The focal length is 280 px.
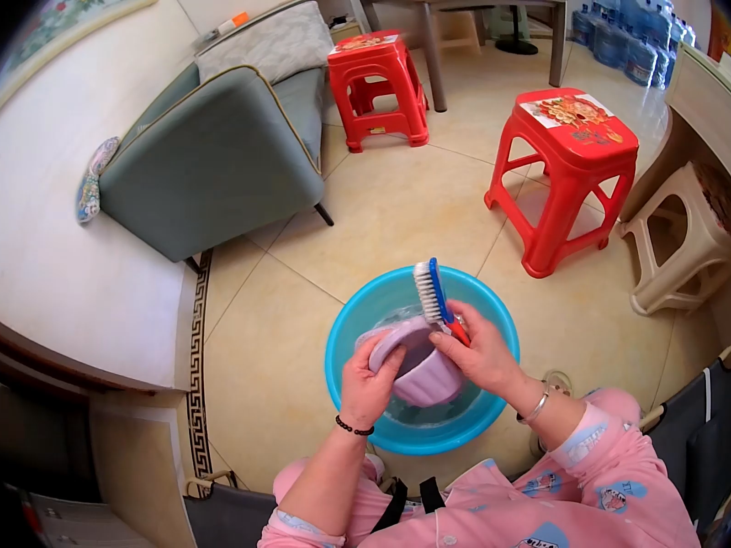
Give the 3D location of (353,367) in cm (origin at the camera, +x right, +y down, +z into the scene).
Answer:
(-1.5, 11.0, 32.1)

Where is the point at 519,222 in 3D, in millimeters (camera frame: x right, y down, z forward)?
(455, -154, 741)

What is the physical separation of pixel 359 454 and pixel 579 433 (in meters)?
0.27

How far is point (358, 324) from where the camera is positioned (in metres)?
0.55

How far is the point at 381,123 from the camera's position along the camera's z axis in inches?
43.29

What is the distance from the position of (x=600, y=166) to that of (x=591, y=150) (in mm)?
48

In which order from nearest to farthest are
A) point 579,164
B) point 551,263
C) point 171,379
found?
point 579,164 < point 551,263 < point 171,379

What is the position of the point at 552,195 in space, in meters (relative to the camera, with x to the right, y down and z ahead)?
(0.453, -0.193, 0.557)

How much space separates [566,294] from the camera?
726mm

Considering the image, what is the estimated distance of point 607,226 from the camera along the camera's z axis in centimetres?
66.3

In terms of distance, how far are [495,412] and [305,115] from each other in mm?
999

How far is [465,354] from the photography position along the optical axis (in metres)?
0.29

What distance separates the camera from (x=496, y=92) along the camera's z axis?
4.374 ft

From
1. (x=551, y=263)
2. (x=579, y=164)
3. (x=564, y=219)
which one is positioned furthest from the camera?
(x=551, y=263)

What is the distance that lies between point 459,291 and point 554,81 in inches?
64.21

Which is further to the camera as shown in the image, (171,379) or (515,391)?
(171,379)

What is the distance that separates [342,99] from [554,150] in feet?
2.86

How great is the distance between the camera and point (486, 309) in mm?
480

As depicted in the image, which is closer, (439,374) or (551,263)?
(439,374)

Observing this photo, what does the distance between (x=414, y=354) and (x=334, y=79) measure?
3.547ft

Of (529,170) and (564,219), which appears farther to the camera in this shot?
(529,170)

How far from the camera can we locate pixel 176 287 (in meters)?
1.09

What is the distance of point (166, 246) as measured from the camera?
3.199 feet
